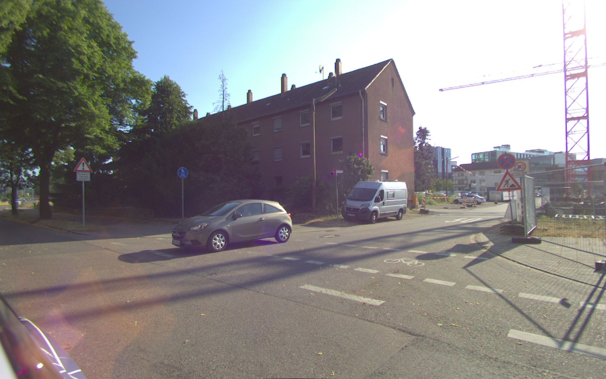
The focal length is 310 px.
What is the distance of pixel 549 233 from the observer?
37.3 ft

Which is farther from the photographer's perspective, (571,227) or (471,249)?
(571,227)

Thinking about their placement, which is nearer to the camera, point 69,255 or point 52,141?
point 69,255

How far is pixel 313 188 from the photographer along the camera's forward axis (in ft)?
64.6

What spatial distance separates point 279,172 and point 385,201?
13139mm

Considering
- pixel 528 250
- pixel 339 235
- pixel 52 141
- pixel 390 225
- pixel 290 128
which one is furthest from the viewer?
pixel 290 128

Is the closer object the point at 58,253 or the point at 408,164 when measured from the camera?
the point at 58,253

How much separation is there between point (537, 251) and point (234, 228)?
802 cm

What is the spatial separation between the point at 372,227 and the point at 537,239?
7.75 metres

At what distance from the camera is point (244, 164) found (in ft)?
72.6

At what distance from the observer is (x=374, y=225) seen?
1775 cm

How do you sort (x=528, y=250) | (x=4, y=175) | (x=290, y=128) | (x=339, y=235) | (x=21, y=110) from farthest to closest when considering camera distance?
(x=4, y=175) → (x=290, y=128) → (x=21, y=110) → (x=339, y=235) → (x=528, y=250)

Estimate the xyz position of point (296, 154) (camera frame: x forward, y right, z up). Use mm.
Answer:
(28547, -202, 2948)

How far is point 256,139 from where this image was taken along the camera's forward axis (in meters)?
32.1

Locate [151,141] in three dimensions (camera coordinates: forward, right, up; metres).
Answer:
(27.13, -12.61, 3.98)

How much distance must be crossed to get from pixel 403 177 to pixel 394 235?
17819mm

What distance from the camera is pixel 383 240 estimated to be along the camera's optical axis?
34.7 feet

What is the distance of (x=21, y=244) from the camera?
1038 centimetres

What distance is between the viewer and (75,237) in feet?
40.3

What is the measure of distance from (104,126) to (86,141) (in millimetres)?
1545

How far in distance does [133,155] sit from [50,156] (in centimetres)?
612

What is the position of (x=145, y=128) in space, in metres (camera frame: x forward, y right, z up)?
(27.77, -13.47, 5.16)

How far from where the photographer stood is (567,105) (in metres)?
33.8
